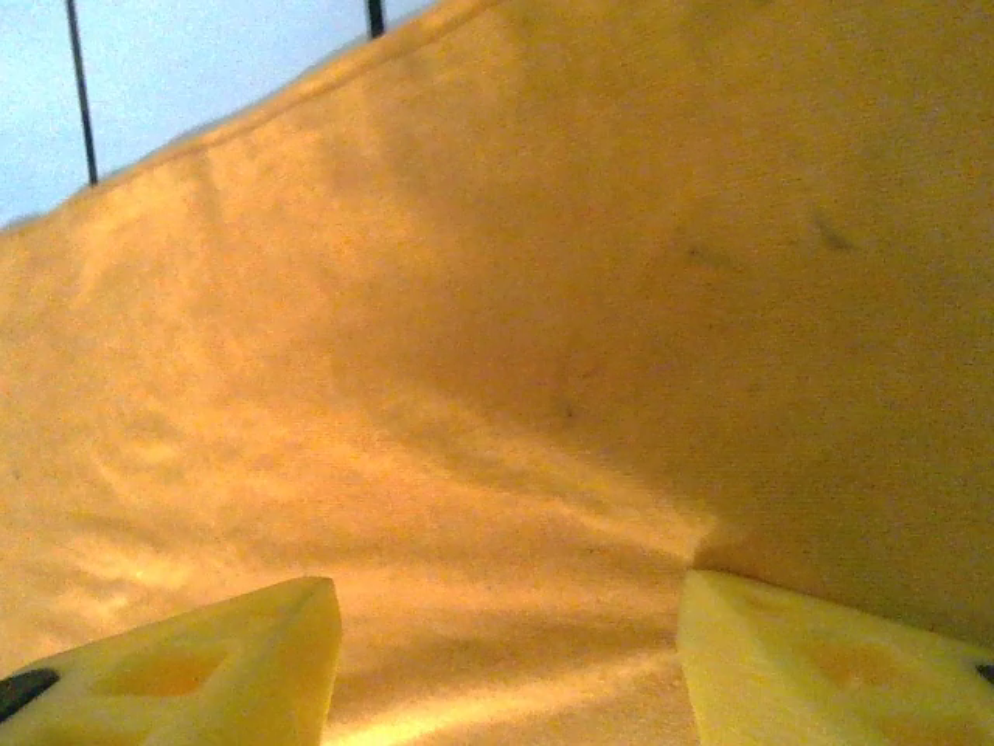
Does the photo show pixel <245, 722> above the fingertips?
no
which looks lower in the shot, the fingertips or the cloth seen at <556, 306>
the fingertips
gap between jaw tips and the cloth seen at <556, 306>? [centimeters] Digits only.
4.7
